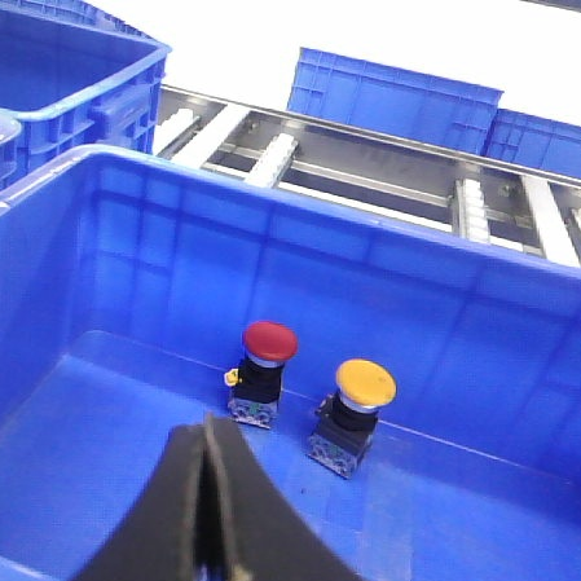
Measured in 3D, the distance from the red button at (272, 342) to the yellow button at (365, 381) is 6.5 centimetres.
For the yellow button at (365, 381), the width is 3.7 centimetres.
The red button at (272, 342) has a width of 3.6 centimetres.
